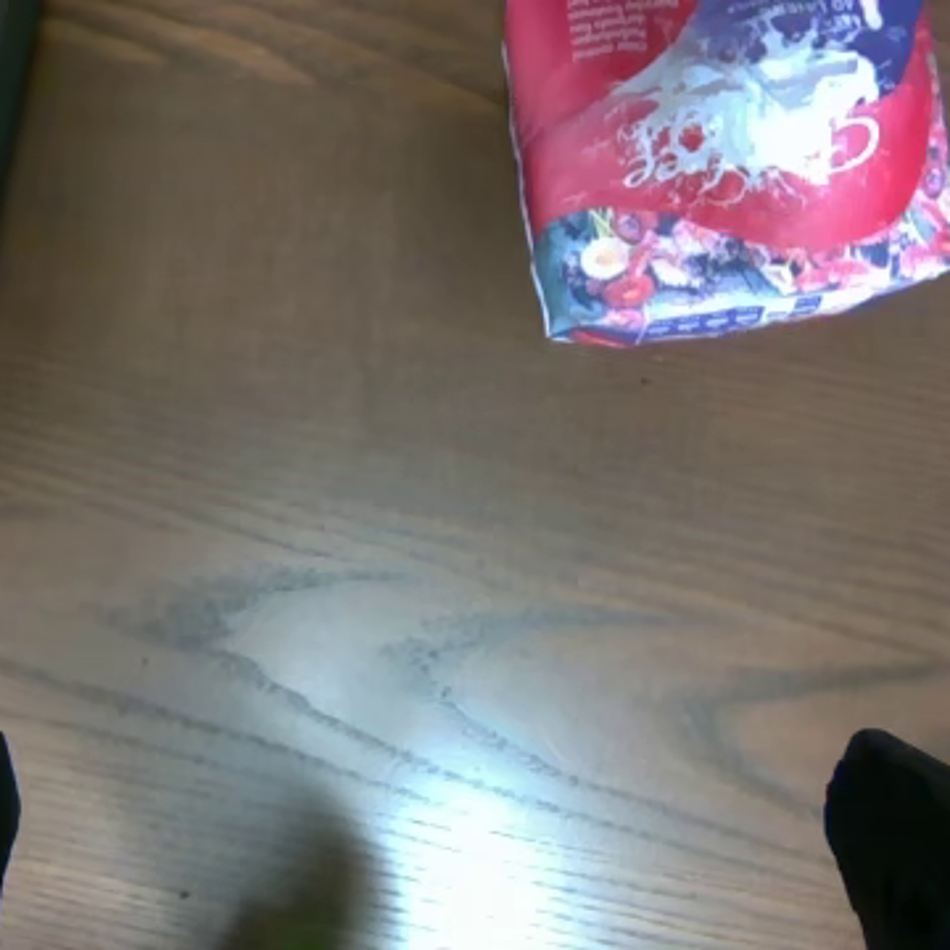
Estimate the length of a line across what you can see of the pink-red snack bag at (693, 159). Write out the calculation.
Physical size ~ 13.2 cm
Opposite edges: (524, 178), (944, 131)
Apparent size = sqrt((944 - 524)**2 + (178 - 131)**2) = 423 px
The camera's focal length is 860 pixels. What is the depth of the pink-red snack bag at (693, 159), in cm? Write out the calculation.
Depth = focal length * physical size / apparent size = 860 * 13.2 / 423 = 26.8 cm
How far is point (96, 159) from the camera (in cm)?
33.7
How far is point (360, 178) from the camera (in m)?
0.332
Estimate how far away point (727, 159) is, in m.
0.264
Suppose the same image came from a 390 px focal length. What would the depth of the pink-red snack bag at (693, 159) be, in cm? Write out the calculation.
Depth = focal length * physical size / apparent size = 390 * 13.2 / 423 = 12.2 cm
